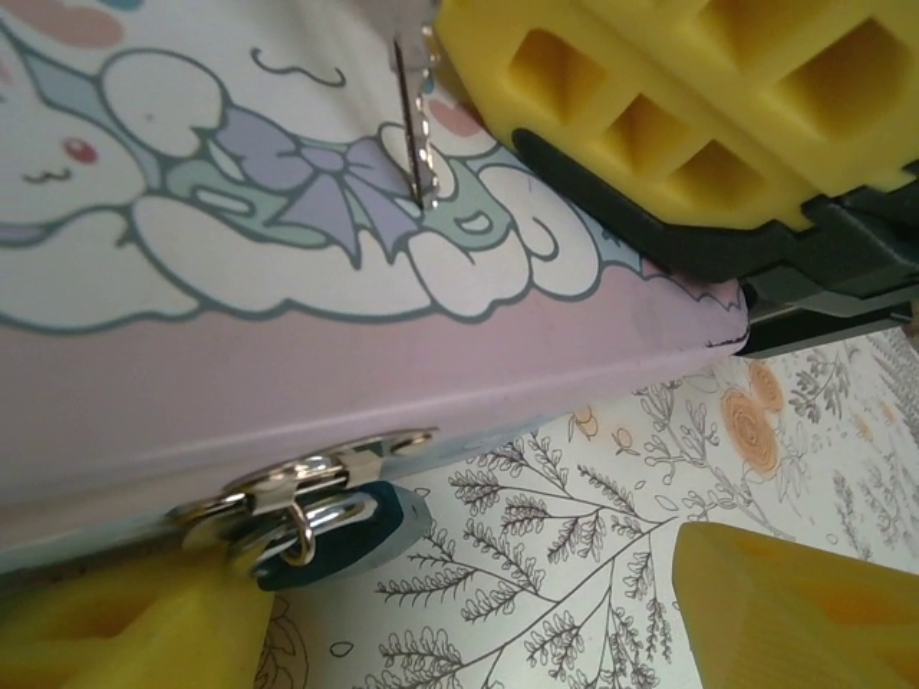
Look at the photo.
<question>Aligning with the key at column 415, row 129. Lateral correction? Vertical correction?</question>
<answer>left: 0.7 centimeters, up: 6.6 centimeters</answer>
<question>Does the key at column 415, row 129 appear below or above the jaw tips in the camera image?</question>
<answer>above</answer>
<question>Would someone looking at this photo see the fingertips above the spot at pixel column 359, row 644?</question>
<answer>yes</answer>
